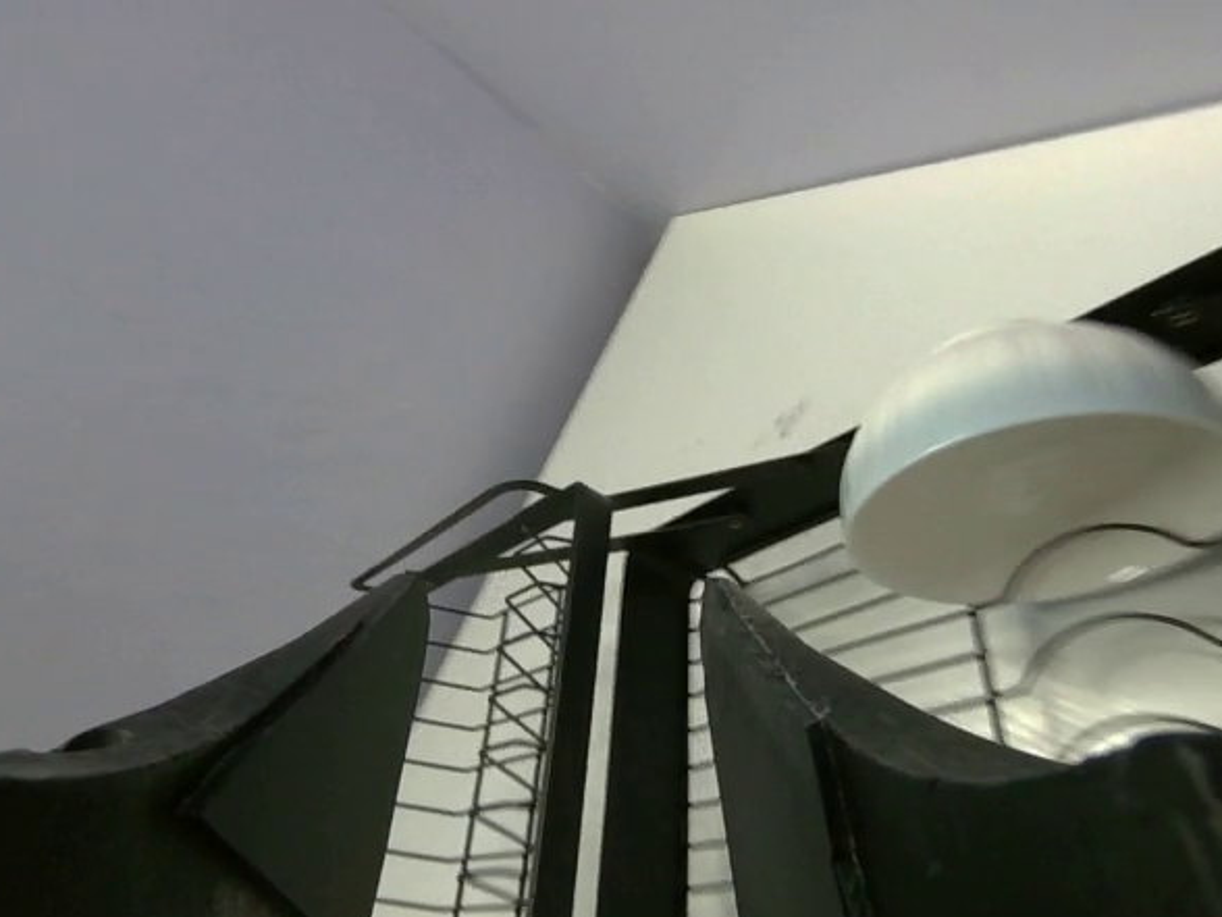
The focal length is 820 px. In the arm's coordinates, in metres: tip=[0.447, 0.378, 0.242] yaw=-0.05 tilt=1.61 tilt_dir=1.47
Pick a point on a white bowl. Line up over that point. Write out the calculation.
White bowl: at (1031, 435)
Where the gripper would land: (1109, 875)
Gap right in the picture: about 0.059 m (measured parallel to the ground, though from here the point appears left of the landing spot)
Gap up in the picture: about 0.078 m
Picture right, in the arm's axes = (cos(yaw), sin(yaw)) = (cos(-0.05), sin(-0.05)) = (0.999, -0.050)
Picture up, in the arm's axes = (-sin(yaw), cos(yaw)) = (0.050, 0.999)
Move = gap right * picture right + gap up * picture up = 0.059 * (0.999, -0.050) + 0.078 * (0.050, 0.999) = (0.063, 0.075) m
New position = tip + move = (0.447, 0.378) + (0.063, 0.075) = (0.510, 0.453) m
Distance to move = sqrt(0.063^2 + 0.075^2) = 0.098 m
Lined up to begin with (within 0.02 m)? 0.098 >= 0.02, so no
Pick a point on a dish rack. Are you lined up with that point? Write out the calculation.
Dish rack: at (491, 888)
Where the gripper would land: (1109, 875)
Gap right in the picture: about -0.334 m
Gap up in the picture: about 0.075 m
Picture right, in the arm's axes = (cos(yaw), sin(yaw)) = (cos(-0.05), sin(-0.05)) = (0.999, -0.050)
Picture up, in the arm's axes = (-sin(yaw), cos(yaw)) = (0.050, 0.999)
Move = gap right * picture right + gap up * picture up = -0.334 * (0.999, -0.050) + 0.075 * (0.050, 0.999) = (-0.330, 0.092) m
New position = tip + move = (0.447, 0.378) + (-0.330, 0.092) = (0.117, 0.470) m
Distance to move = sqrt((-0.330)^2 + 0.092^2) = 0.343 m
Lined up (within 0.02 m)? 0.343 >= 0.02, so no
